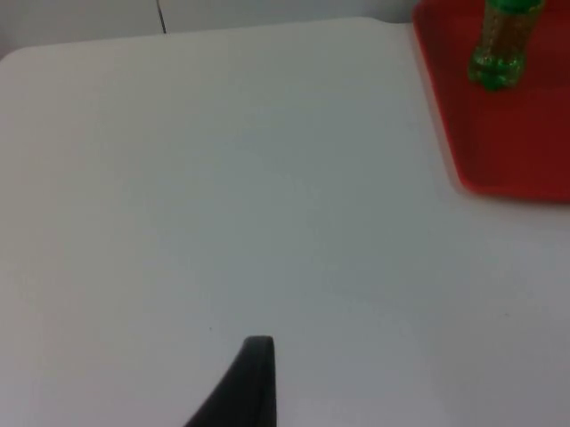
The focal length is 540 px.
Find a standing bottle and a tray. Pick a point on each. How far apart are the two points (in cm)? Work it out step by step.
Standing bottle: pixel (500, 45), depth ≈ 58.8 cm
Tray: pixel (508, 151), depth ≈ 56.2 cm
Gap across the image ≈ 11.7 cm
Depth gap = 58.8 − 56.2 = 2.6 cm
Straight-line distance = √(gap across the image² + depth gap²) = √(11.7² + 2.6²) = 12.0 cm
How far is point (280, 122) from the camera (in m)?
0.606
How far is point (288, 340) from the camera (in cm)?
43.3
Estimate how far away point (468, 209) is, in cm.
51.4
